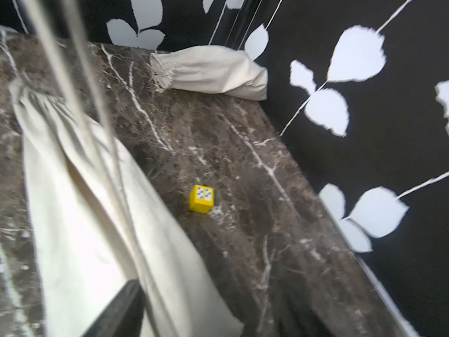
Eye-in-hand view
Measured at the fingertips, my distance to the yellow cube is 0.233 meters.
